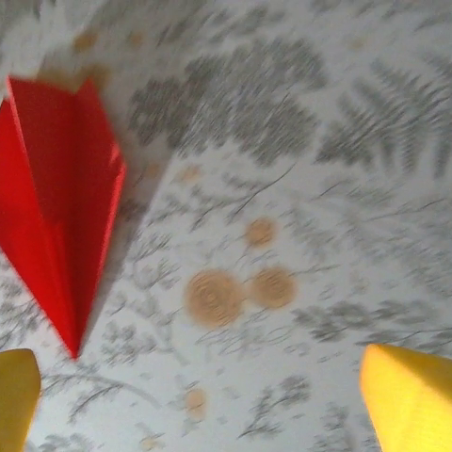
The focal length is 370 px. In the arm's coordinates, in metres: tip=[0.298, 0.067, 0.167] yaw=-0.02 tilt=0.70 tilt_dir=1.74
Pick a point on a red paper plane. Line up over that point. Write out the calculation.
Red paper plane: pixel (45, 190)
Spot straight below the gripper: (235, 335)
Error right in the picture ≈ -0.120 m
Error up in the picture ≈ 0.096 m
Picture right, in the arm's axes = (cos(yaw), sin(yaw)) = (cos(-0.02), sin(-0.02)) = (1.000, -0.020)
Picture up, in the arm's axes = (-sin(yaw), cos(yaw)) = (0.020, 1.000)
Move = error right × picture right + error up × picture up = -0.120 × (1.000, -0.020) + 0.096 × (0.020, 1.000) = (-0.118, 0.098) m
New position = tip + move = (0.298, 0.067) + (-0.118, 0.098) = (0.180, 0.165) m
Distance to move = √((-0.118)² + 0.098²) = 0.153 m
Already lined up (within 0.02 m)? 0.153 ≥ 0.02, so no
